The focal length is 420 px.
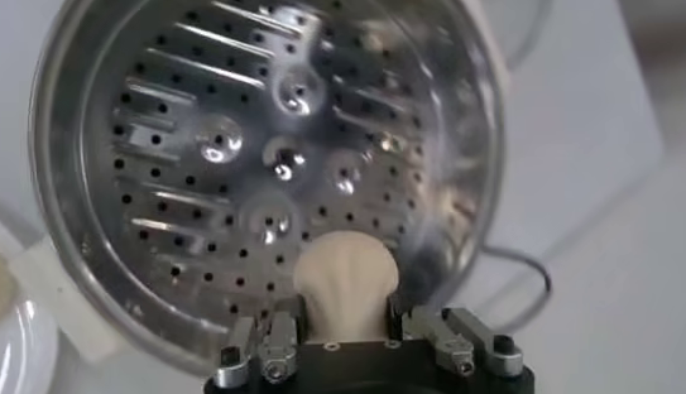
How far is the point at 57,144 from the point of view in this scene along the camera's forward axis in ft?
0.765

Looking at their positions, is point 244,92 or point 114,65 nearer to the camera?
point 114,65

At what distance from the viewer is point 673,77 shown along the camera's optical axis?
671 millimetres

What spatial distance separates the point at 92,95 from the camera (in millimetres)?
269

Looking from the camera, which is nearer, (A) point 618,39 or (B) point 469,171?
(B) point 469,171

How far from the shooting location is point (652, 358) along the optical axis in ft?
1.895

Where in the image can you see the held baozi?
[348,279]

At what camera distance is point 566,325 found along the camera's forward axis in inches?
23.59

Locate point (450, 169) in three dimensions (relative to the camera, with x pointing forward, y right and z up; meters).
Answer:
(0.336, 0.085, 0.021)

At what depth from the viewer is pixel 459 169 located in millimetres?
331

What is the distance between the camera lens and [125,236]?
289 mm

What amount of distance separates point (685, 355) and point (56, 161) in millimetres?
748

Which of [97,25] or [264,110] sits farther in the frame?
[264,110]

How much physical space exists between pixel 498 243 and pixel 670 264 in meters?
0.269

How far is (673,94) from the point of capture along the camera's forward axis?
26.60 inches

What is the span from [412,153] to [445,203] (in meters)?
0.049

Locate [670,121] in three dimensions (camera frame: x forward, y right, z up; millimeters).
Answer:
(684, 521, 119)

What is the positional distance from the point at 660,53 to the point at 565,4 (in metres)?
0.194
